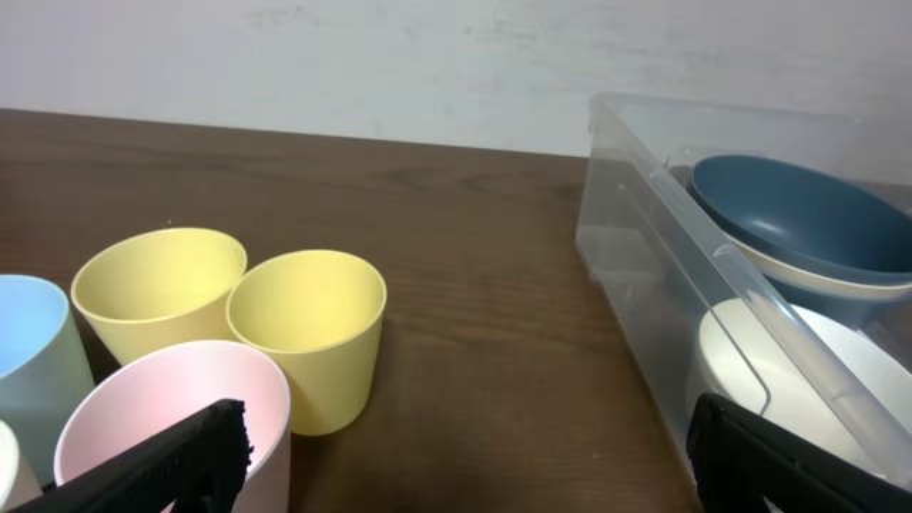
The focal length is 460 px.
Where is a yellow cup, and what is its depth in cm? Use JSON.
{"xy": [308, 299], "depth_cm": 27.4}
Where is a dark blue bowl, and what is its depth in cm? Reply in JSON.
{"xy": [802, 215], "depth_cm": 40.2}
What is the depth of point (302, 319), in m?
0.278
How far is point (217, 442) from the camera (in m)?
0.084
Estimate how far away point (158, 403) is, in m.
0.200
